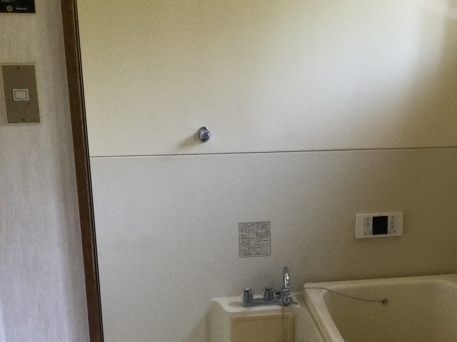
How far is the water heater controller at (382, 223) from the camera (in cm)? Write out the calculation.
Edges: (355, 226), (403, 224)
Physical span ~ 19.4 cm
Span in pixels = sqrt((403 - 355)**2 + (226 - 224)**2) = 48 px
Focal length ~ 770 px
Depth = focal length * physical span / span in pixels = 770 * 19.4 / 48 = 311.2 cm
